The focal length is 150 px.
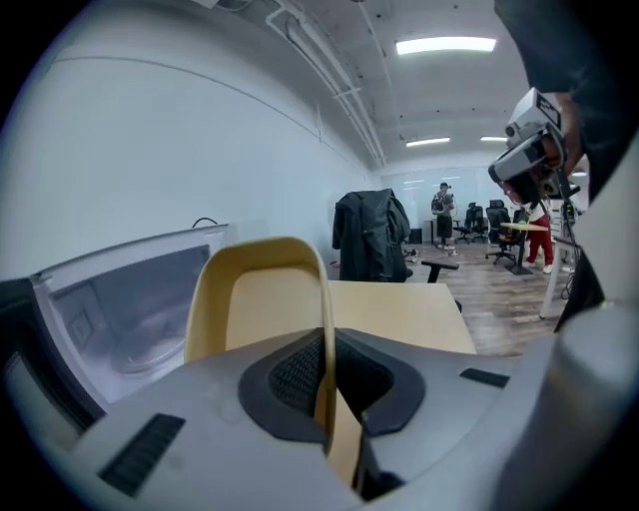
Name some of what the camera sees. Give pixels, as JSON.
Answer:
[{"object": "container", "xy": [261, 300]}]

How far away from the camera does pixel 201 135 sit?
1.805 ft

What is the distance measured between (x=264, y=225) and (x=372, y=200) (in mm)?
715

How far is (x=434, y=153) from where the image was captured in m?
3.040

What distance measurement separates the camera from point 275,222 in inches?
41.66

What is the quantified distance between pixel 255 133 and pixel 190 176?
0.604 metres

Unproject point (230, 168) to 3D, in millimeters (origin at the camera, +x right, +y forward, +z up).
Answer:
(-534, 735, 513)

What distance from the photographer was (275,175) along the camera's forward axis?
1.046m

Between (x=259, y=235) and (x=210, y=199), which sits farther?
(x=210, y=199)

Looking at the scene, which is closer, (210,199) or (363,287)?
(363,287)

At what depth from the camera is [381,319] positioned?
301mm

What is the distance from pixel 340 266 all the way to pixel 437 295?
1.683 feet

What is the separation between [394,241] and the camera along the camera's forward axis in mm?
754

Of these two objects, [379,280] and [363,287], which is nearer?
[363,287]

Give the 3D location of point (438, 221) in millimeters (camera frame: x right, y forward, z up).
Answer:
(2891, 3117, 844)

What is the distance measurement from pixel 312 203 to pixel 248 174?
2.428 feet

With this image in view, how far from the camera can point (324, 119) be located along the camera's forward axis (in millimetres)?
1803

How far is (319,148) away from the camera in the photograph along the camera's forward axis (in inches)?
64.68
